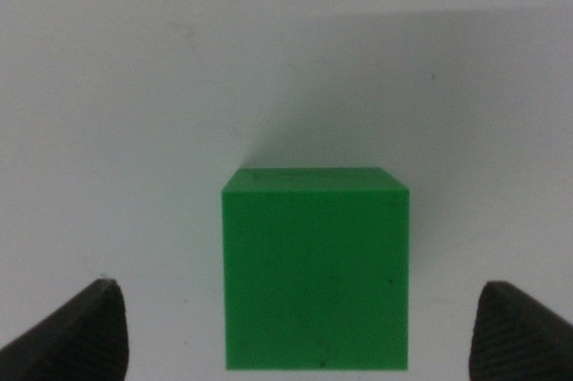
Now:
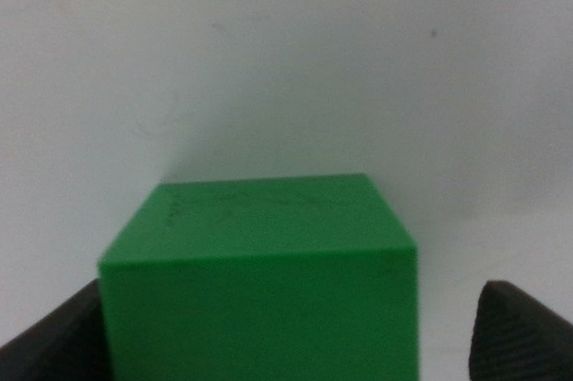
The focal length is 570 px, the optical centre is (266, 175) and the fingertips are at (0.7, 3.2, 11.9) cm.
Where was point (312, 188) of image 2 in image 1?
[345, 174]
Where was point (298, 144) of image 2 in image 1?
[337, 146]
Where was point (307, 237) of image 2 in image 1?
[346, 190]
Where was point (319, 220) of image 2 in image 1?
[352, 185]
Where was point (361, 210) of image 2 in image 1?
[376, 178]
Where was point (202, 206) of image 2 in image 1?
[274, 176]
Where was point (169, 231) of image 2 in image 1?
[258, 182]
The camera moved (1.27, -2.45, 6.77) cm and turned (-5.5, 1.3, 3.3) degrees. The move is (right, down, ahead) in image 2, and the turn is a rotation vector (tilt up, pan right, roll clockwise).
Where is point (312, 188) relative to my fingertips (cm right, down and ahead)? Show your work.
Match in image 1: (345, 174)
Lens distortion: small
Corrected for the turn = (345, 174) rotated by (5.5, -1.3, -3.3) degrees = (330, 115)
Parallax in y = 115 - 188 = -73 px
Pixels from centre = 115 - 175 = -60 px
Depth = (focal length * move down - pixels from centre * move ahead) / parallax = (570 * (-2.45) - (-60) * 6.77) / (-73) = (-1396.5 - (-406.2)) / (-73) = -990.3 / (-73) = 13.6 cm
Right of the camera = (x - centre x) * depth / focal length = (312 - 266) * 13.6 / 570 = 1.1 cm
Down from the camera = (y - centre y) * depth / focal length = (188 - 175) * 13.6 / 570 = 0.3 cm
Offset = (right, down, depth) - fingertips = (1.1, 0.3, 13.6) - (0.7, 3.2, 11.9) = (0.4, -2.9, 1.7) cm
If I closed now, would that point be between the fingertips? no
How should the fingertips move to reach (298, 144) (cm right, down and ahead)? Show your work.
Match in image 1: (337, 146)
Lens distortion: small
Corrected for the turn = (337, 146) rotated by (5.5, -1.3, -3.3) degrees = (321, 87)
Parallax in y = 87 - 144 = -57 px
Pixels from centre = 87 - 175 = -88 px
Depth = (focal length * move down - pixels from centre * move ahead) / parallax = (570 * (-2.45) - (-88) * 6.77) / (-57) = (-1396.5 - (-595.76)) / (-57) = -800.74 / (-57) = 14.0 cm
Right of the camera = (x - centre x) * depth / focal length = (298 - 266) * 14.0 / 570 = 0.8 cm
Down from the camera = (y - centre y) * depth / focal length = (144 - 175) * 14.0 / 570 = -0.8 cm
Offset = (right, down, depth) - fingertips = (0.8, -0.8, 14.0) - (0.7, 3.2, 11.9) = (0.1, -4.0, 2.1) cm
If I closed now, would that point be between the fingertips? no
